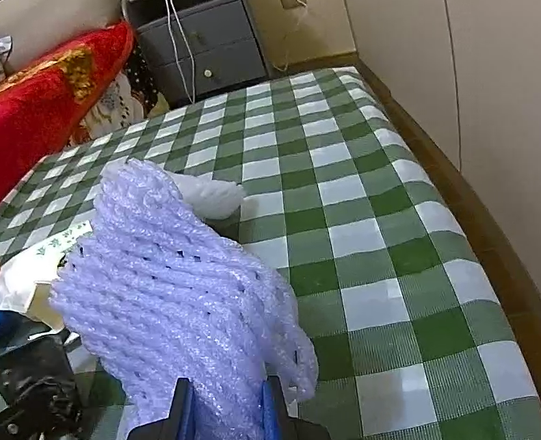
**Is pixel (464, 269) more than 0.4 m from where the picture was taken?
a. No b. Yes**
a

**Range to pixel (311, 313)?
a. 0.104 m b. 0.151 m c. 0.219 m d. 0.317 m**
c

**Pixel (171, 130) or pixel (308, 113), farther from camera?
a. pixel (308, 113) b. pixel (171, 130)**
b

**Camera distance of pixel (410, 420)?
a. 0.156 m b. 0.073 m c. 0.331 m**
a

